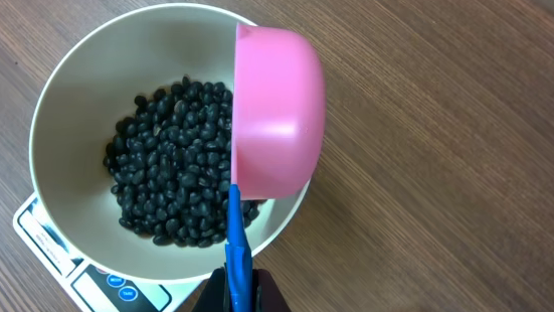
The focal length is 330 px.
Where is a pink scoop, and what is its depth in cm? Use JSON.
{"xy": [279, 99], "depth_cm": 12.4}
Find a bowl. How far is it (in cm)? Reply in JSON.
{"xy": [169, 40], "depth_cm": 22.4}
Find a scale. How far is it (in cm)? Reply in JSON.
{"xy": [127, 306], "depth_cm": 25.0}
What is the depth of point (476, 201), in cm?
26.9
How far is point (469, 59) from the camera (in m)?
0.293
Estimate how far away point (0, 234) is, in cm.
28.5
